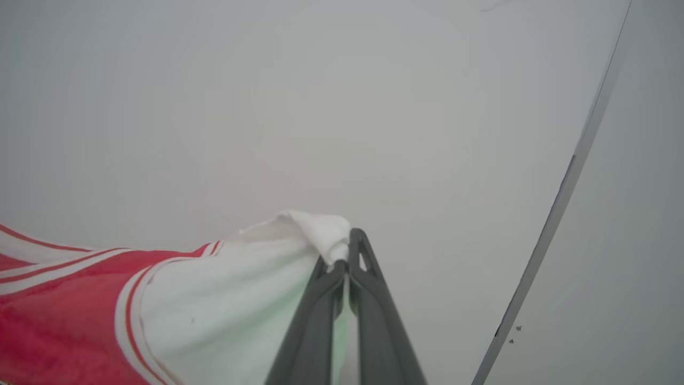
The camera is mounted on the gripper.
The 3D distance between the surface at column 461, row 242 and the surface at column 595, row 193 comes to 243 mm.
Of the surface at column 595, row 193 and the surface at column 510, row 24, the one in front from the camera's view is the surface at column 510, row 24.
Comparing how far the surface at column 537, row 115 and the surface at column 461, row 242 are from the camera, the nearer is the surface at column 537, row 115.
